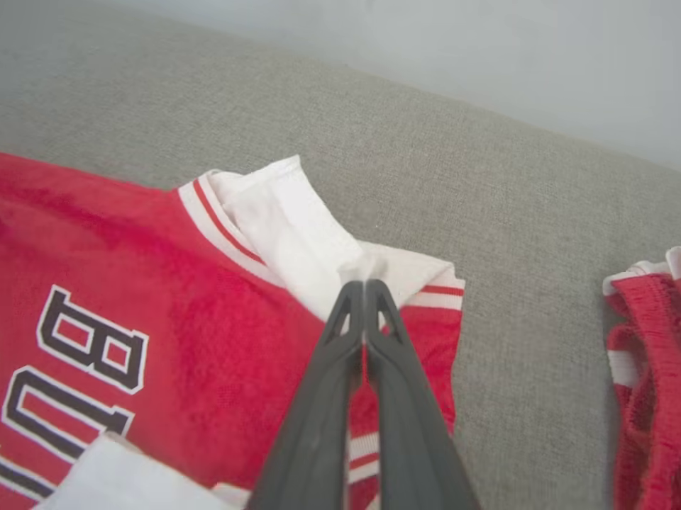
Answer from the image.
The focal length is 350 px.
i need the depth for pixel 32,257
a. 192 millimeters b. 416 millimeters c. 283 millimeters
a. 192 millimeters
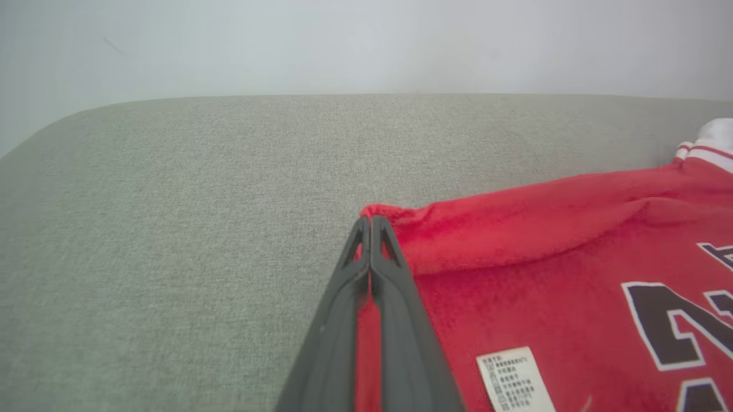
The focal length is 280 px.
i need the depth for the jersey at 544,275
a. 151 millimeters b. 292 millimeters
a. 151 millimeters
